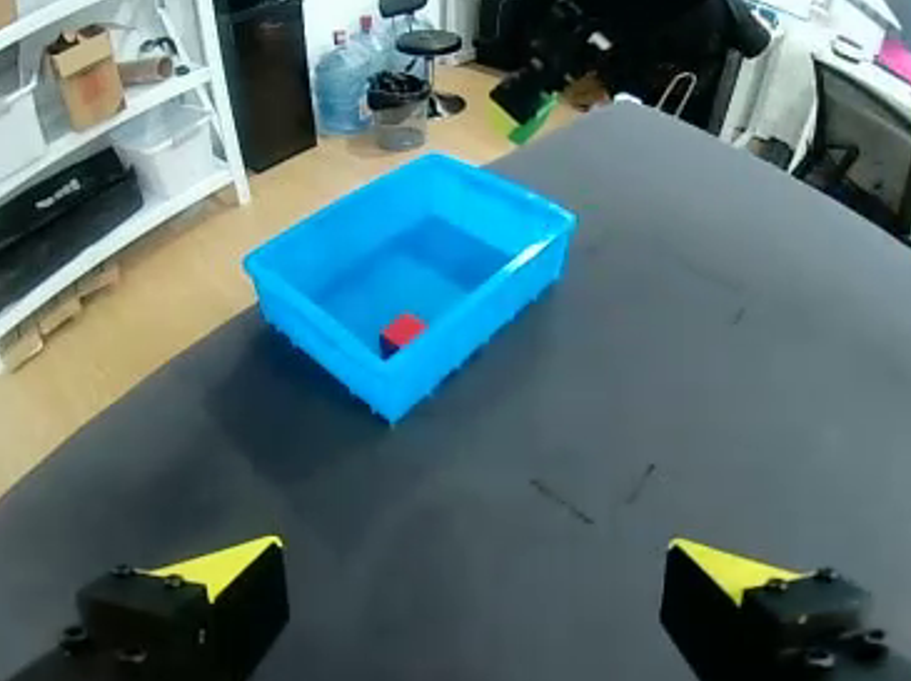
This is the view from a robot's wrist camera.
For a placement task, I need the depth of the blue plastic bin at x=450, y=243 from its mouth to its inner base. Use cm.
6.9 cm
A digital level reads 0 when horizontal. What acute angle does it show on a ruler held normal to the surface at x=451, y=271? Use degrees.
90°
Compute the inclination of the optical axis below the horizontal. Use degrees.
48°
